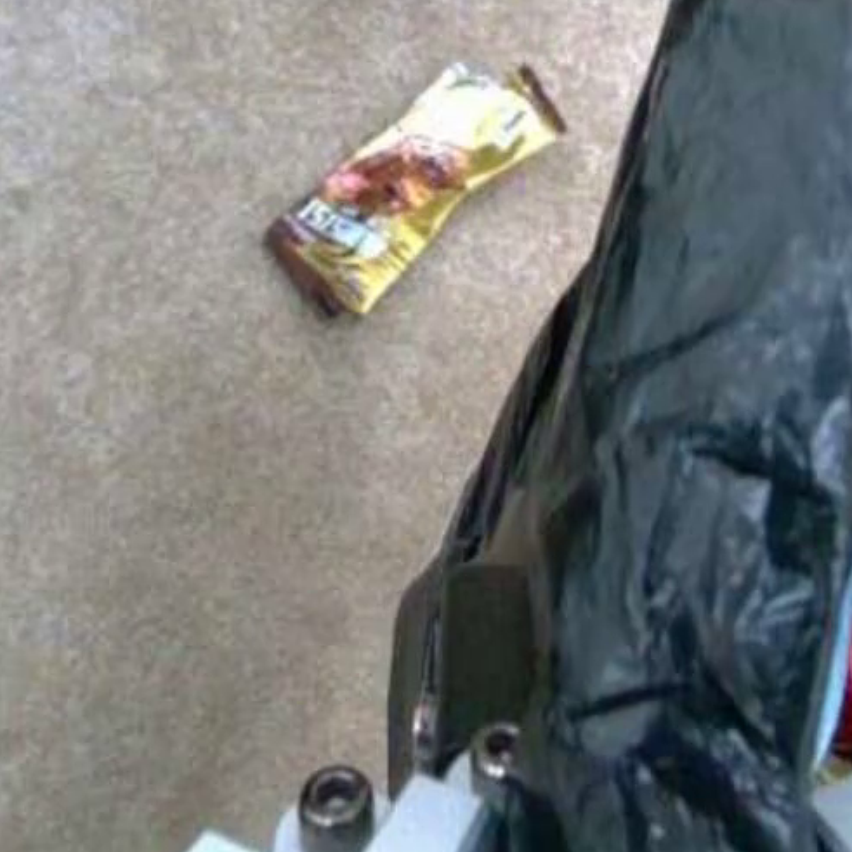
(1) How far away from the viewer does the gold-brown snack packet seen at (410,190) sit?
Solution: 53.6 cm
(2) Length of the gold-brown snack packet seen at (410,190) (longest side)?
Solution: 19.8 cm
